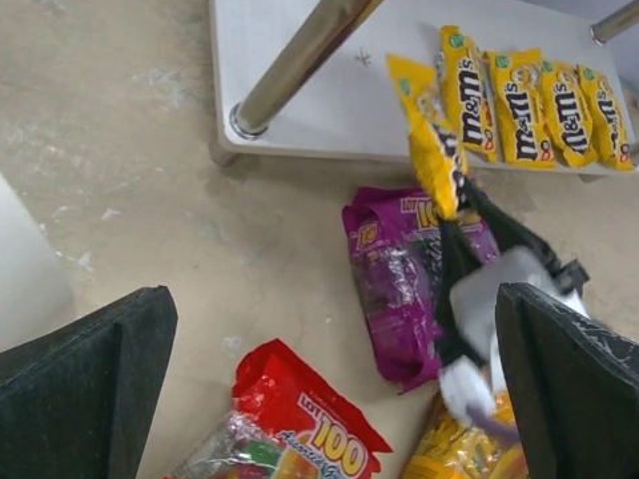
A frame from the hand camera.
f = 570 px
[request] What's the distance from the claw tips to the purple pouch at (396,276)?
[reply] approx 31.8 cm
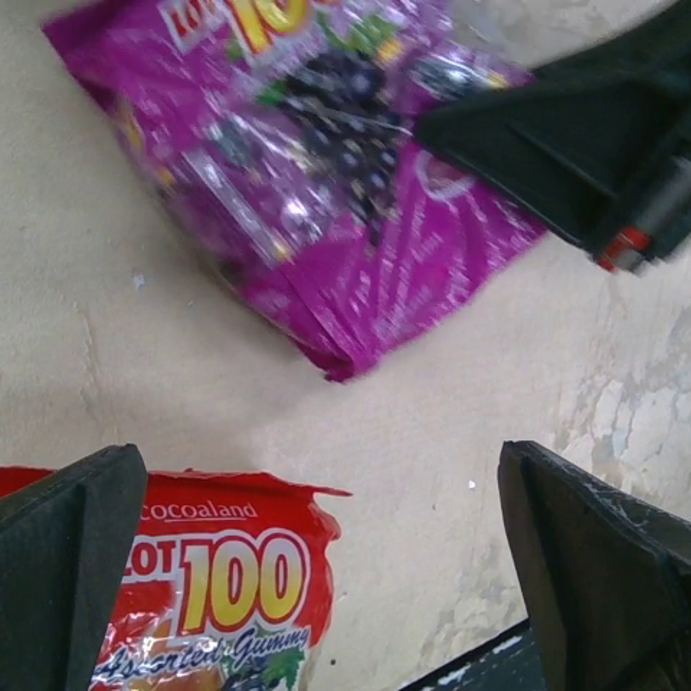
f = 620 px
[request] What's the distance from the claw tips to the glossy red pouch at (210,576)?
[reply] approx 6.5 cm
